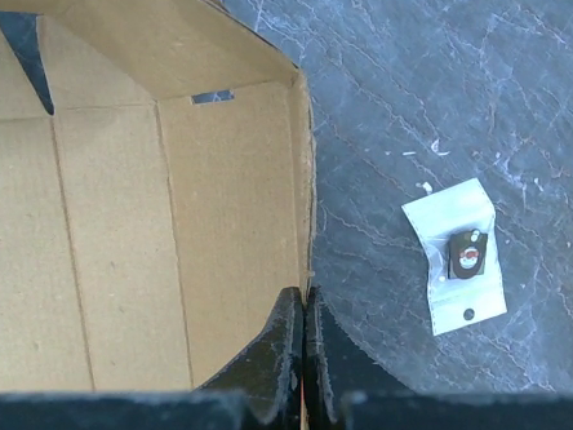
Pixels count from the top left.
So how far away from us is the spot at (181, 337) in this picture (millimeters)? 260 millimeters.
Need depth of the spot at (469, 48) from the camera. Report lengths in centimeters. 30.0 centimeters.
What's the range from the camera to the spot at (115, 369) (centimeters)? 25.3 centimeters.
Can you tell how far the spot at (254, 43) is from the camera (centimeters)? 17.1 centimeters.
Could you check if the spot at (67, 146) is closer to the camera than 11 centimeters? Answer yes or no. No.
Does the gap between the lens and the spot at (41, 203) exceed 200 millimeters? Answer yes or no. Yes.
